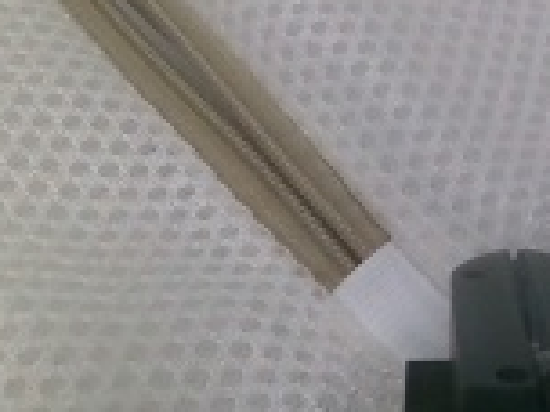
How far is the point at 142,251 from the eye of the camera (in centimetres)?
12.0

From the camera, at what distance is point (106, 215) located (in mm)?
125

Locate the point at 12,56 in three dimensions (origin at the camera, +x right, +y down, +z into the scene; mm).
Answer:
(-43, -25, 147)

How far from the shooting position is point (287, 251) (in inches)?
4.64

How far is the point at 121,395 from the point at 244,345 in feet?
0.052

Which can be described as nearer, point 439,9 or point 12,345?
point 12,345

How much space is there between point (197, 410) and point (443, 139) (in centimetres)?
5.6

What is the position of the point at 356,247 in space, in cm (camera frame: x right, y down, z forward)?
(1.2, 0.6, 11.5)

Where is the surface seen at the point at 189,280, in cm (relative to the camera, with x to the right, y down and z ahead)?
(-1.1, 1.1, 11.4)

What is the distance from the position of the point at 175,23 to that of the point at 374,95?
0.145 feet

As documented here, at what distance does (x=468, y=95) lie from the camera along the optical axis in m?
0.130

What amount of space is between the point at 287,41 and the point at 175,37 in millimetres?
24

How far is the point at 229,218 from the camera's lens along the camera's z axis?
12.3 cm

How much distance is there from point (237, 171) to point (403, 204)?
0.094 feet

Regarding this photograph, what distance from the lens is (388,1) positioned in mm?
145

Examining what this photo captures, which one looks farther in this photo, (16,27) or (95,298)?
(16,27)

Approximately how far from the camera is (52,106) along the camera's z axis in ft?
0.449

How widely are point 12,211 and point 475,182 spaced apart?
6.7 centimetres

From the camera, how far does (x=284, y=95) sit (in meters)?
0.134

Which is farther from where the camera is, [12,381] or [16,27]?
[16,27]

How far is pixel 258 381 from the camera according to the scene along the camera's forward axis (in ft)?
0.327
